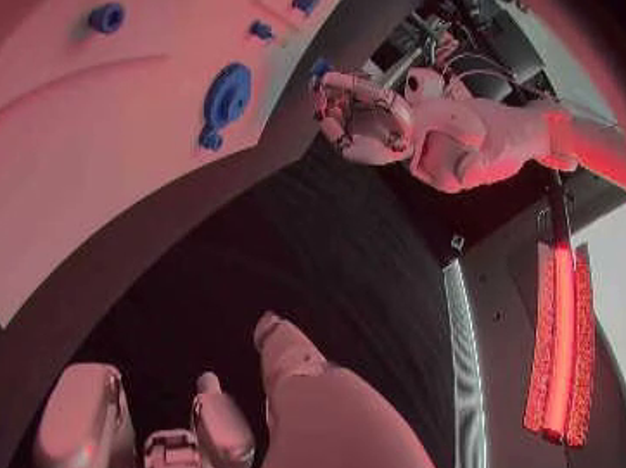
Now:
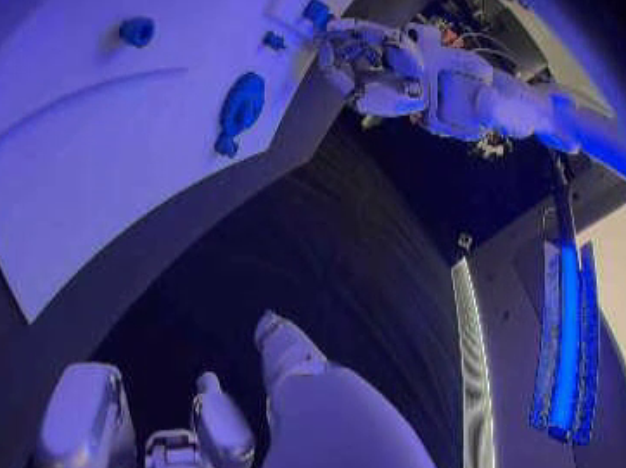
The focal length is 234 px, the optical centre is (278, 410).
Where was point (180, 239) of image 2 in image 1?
[163, 237]
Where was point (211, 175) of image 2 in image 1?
[195, 170]
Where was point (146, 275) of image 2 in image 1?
[127, 275]
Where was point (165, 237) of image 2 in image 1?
[146, 235]
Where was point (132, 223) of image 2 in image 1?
[109, 221]
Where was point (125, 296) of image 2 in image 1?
[105, 297]
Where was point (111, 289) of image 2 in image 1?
[89, 290]
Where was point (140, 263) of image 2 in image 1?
[120, 263]
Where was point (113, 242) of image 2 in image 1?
[88, 241]
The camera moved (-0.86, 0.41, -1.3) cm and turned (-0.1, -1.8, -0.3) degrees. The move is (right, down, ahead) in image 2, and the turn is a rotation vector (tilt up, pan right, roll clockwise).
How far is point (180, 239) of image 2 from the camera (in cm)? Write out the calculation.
Same point in image 1: (163, 237)
Lens distortion: too large to triangulate
Depth by eye ~ 28.6 cm
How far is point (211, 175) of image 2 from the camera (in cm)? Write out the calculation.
Same point in image 1: (195, 170)
Lens distortion: too large to triangulate
Depth by eye ~ 23.5 cm
